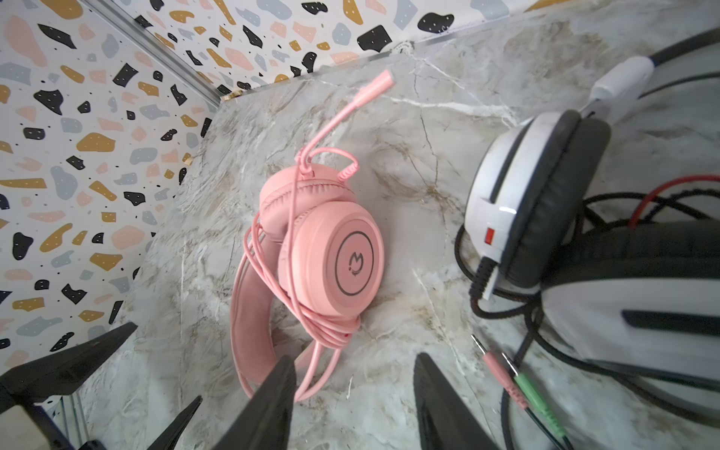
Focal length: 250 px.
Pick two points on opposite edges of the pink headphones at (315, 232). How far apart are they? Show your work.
Physical span ~ 12.3 cm
Edges: (253, 219), (383, 247)
Span in the image = sqrt((383 - 253)**2 + (247 - 219)**2) = 133 px
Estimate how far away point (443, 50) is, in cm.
32.1
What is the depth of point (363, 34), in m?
0.40
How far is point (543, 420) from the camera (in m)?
0.16
